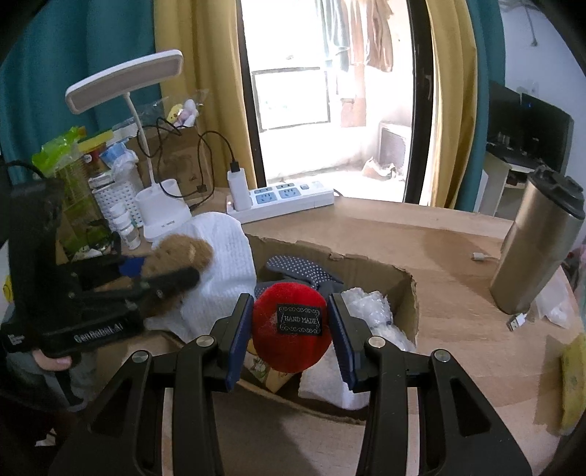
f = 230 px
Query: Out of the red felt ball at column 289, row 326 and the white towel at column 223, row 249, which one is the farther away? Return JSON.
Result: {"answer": "white towel"}
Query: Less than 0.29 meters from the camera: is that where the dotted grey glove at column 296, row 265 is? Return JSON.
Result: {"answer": true}
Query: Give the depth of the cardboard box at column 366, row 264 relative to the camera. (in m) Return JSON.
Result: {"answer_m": 0.188}
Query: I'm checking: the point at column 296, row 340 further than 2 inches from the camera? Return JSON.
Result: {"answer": true}
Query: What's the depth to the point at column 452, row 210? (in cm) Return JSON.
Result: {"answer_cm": 34.6}
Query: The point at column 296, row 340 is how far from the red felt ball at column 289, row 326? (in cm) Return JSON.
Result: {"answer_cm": 0.8}
